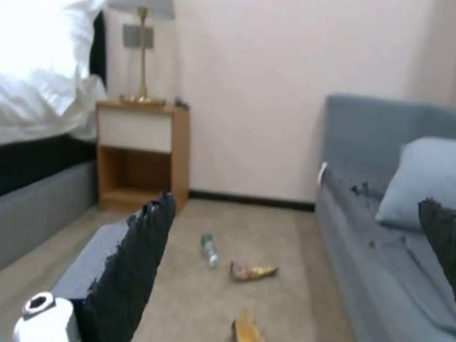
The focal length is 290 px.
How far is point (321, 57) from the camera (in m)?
1.743
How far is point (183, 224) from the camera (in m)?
1.553
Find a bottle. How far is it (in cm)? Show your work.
Pixel: (208, 242)
Edges: (205, 234), (213, 267)
Apparent size = sqrt((213 - 205)^2 + (267 - 234)^2) = 34 px
Real size: about 13.8 cm
Depth = focal length * real size / apparent size = 290 * 13.8 / 34 = 117.7 cm
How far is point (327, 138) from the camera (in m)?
1.680
